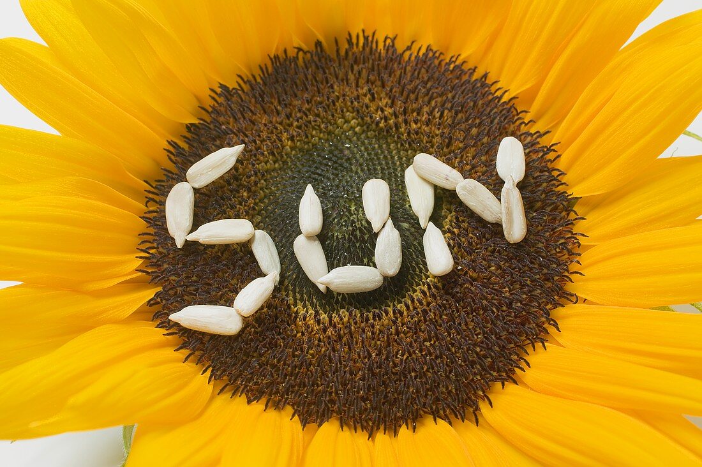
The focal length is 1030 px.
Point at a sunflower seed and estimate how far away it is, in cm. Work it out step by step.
Location: (209, 319)
Edges: (169, 316), (243, 323)
Span in the image = sqrt((243 - 169)**2 + (323 - 316)**2) = 74 px
Actual span ~ 1.2 cm
Depth = focal length * actual span / span in the image = 1030 * 1.2 / 74 = 16.7 cm
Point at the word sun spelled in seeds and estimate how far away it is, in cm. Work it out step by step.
Location: (314, 224)
Edges: (180, 246), (519, 196)
Span in the image = sqrt((519 - 180)**2 + (246 - 196)**2) = 343 px
Actual span ~ 5.6 cm
Depth = focal length * actual span / span in the image = 1030 * 5.6 / 343 = 16.8 cm
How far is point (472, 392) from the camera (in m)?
0.17
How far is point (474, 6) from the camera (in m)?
0.18
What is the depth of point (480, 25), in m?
0.18
